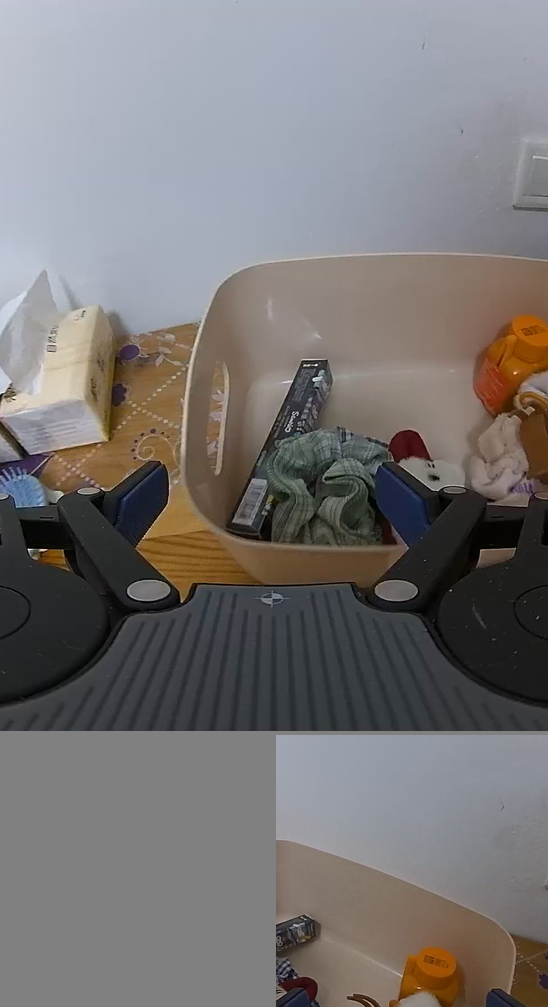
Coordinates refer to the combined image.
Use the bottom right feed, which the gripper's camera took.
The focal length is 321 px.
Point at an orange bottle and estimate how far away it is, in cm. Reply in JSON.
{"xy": [432, 976], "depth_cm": 26.1}
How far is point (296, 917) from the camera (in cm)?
36.1
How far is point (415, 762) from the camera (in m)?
0.354
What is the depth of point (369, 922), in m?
0.327
